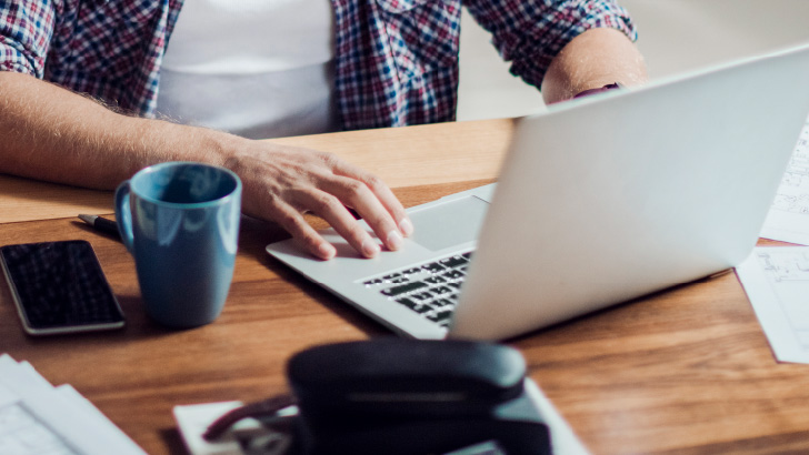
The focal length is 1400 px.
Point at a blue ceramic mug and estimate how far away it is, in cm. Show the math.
Location: (181, 238)
Endpoints: (177, 161), (187, 326)
Size in the image = √((187 − 177)² + (326 − 161)²) = 165 px
Actual size ≈ 10.8 cm
Depth = focal length × actual size ÷ size in the image = 1400 × 10.8 ÷ 165 = 91.6 cm
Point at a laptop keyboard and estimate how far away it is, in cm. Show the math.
Location: (427, 286)
Endpoints: (366, 286), (466, 276)
Size in the image = √((466 − 366)² + (286 − 276)²) = 100 px
Actual size ≈ 7.2 cm
Depth = focal length × actual size ÷ size in the image = 1400 × 7.2 ÷ 100 = 100.8 cm
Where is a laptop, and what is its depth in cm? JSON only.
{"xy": [592, 203], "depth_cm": 86.1}
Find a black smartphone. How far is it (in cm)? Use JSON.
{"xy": [60, 289], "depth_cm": 97.0}
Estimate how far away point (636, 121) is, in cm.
82.4
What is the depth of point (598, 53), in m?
1.51
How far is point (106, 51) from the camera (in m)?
1.45
